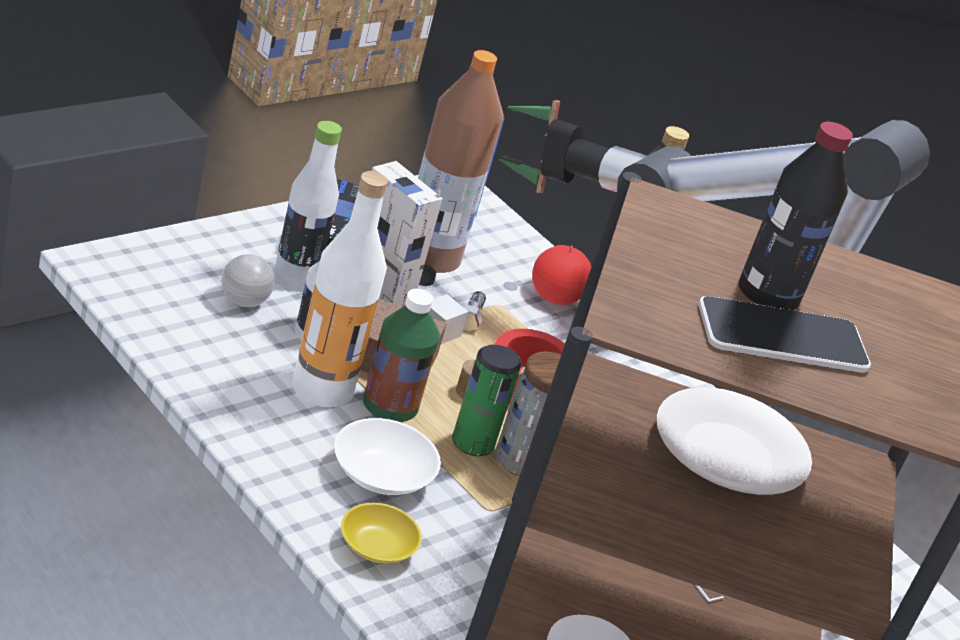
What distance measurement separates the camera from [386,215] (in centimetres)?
219.3

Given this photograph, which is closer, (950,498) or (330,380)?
(330,380)

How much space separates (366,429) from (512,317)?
1.204 ft

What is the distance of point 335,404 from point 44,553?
39.76 inches

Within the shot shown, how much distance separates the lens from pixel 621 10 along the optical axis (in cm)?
521.0

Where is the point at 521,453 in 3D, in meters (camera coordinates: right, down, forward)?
(0.048, 0.156, 2.029)

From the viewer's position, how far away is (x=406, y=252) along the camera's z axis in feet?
7.164

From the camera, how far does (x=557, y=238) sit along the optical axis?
4071mm

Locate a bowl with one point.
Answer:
(386, 456)

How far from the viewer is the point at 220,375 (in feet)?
6.802

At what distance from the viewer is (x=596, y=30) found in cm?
505.3

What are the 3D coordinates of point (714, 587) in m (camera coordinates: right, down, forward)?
(0.220, 0.251, 1.634)

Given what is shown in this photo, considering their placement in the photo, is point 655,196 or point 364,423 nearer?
point 655,196

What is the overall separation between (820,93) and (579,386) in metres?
3.443

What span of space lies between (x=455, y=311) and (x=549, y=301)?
18.5 cm

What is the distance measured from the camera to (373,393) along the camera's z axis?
2.069m

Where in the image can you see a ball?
[248, 280]

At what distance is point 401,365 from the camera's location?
2030 millimetres

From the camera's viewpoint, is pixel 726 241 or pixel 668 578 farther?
pixel 668 578
